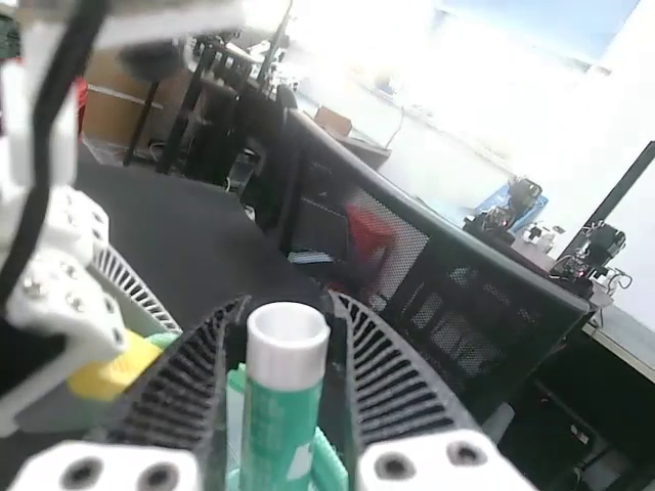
d(the point at <157, 394>, the glue stick at <281, 405>) = 3.5 centimetres
foreground pick, the point at <461, 195> vs the glue stick at <281, 405> = The glue stick at <281, 405>
the point at <157, 394>-to-point at <639, 110> depth gap = 163.1 centimetres
